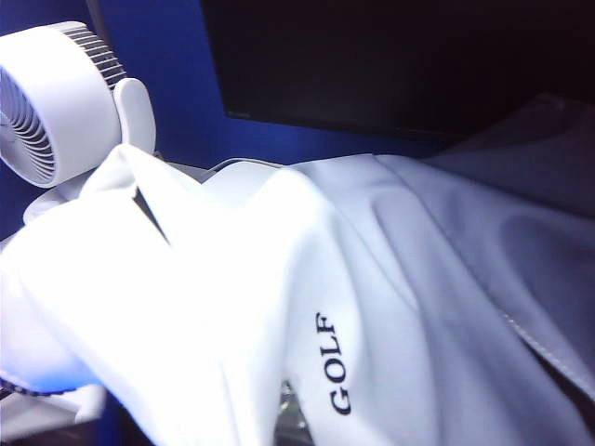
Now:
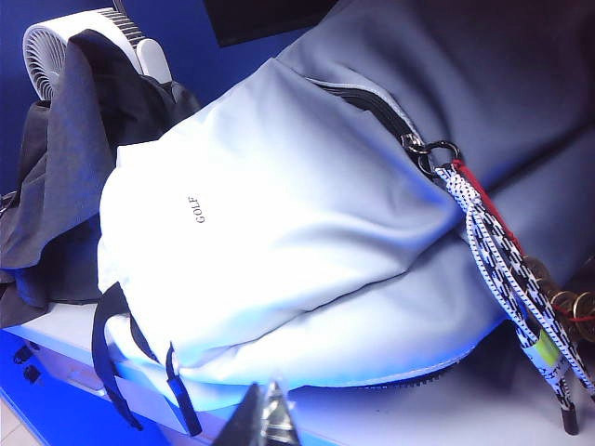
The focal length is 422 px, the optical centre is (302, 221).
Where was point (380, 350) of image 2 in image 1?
out of view
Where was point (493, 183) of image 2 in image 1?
out of view
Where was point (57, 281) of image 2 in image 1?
out of view
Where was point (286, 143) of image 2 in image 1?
out of view
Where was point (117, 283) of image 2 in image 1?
out of view
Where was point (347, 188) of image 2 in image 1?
out of view
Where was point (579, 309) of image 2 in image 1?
out of view
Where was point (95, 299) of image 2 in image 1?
out of view
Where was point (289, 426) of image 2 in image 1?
moved
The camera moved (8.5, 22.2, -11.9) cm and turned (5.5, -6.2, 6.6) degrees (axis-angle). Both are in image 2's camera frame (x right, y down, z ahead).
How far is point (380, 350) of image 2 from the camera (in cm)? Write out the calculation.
Same point in image 1: out of view, so can't triangulate
Estimated depth: about 23.3 cm
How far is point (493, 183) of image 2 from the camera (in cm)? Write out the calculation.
Same point in image 1: out of view, so can't triangulate
Estimated depth: about 23.2 cm
